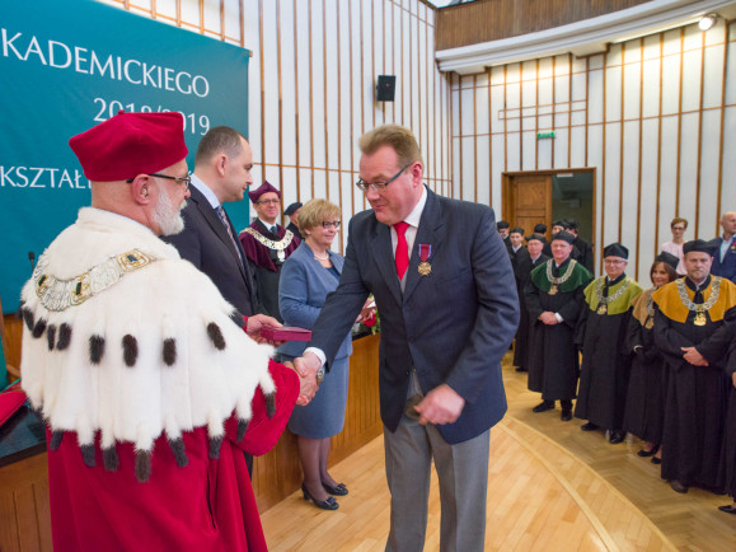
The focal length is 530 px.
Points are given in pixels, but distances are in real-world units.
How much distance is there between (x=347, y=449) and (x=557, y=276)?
251cm

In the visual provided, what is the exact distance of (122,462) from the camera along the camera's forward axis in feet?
3.48

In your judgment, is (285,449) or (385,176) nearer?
(385,176)

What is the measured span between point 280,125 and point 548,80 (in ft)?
17.1

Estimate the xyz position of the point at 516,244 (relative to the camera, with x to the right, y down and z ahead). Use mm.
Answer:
(1975, -413, 6960)

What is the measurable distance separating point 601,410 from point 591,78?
6423 mm

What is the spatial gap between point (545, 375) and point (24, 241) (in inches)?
169

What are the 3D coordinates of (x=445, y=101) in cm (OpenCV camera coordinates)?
(144, -325, 976)

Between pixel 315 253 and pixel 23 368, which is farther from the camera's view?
pixel 315 253

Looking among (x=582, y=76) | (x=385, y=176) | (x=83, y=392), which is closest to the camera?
(x=83, y=392)

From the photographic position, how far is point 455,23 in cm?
914

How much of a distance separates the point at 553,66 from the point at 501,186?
2.16 meters

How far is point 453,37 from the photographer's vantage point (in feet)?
30.3

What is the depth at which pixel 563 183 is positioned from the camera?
30.4ft

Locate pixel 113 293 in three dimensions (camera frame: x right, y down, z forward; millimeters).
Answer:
(-483, 33, 1004)

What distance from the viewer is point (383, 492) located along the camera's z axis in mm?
2984

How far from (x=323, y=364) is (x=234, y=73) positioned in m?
4.45

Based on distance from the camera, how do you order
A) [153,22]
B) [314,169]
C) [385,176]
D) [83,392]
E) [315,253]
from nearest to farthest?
[83,392] → [385,176] → [315,253] → [153,22] → [314,169]

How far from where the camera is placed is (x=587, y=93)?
28.5ft

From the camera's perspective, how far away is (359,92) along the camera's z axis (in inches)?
298

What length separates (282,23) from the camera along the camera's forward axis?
20.5 ft

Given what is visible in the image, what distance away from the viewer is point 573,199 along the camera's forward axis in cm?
927
